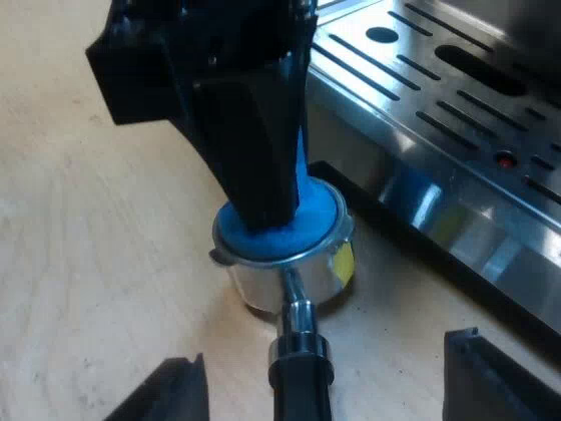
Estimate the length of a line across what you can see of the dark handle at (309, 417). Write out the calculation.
Real size ≈ 2.0 cm
Opposite edges: (274, 418), (330, 417)
Size in the image = sqrt((330 - 274)^2 + (418 - 417)^2) = 56 px
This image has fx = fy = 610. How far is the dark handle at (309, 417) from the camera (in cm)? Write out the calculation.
Distance = focal length * real size / size in the image = 610 * 2.0 / 56 = 21.8 cm
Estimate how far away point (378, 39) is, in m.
0.345
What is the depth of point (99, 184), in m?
0.331
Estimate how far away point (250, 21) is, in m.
0.183
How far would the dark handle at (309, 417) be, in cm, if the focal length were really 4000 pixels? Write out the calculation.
Distance = focal length * real size / size in the image = 4000 * 2.0 / 56 = 142.9 cm
